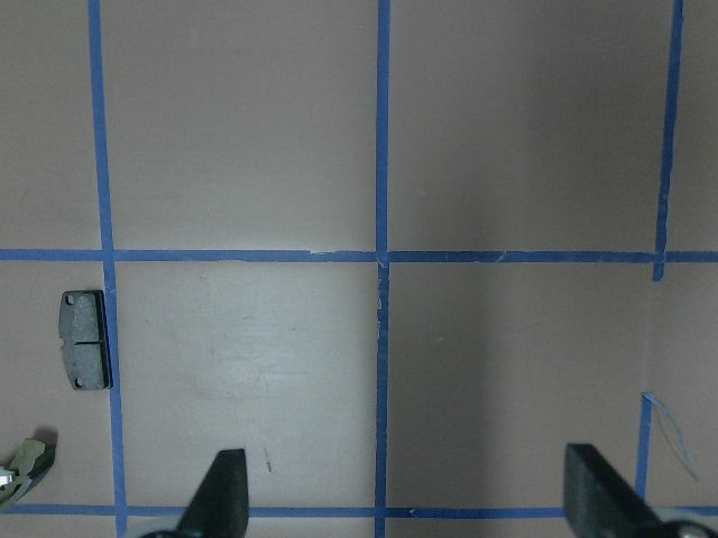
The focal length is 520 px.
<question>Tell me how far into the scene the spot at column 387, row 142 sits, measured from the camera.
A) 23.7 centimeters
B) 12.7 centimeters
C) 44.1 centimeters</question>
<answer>C</answer>
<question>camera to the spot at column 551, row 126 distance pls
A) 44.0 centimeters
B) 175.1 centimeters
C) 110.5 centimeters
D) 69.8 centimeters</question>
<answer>A</answer>
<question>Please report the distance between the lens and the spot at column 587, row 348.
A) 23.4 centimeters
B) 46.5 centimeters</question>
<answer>B</answer>
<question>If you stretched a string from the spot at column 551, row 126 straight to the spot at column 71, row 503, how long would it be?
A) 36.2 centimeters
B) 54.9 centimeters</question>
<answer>B</answer>
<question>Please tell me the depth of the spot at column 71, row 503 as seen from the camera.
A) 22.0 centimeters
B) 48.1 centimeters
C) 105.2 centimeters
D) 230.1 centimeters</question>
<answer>B</answer>
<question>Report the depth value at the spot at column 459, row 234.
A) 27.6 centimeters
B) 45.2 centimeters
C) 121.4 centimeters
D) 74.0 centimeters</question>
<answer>B</answer>
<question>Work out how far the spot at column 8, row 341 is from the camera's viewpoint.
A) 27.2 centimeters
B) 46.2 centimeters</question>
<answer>B</answer>
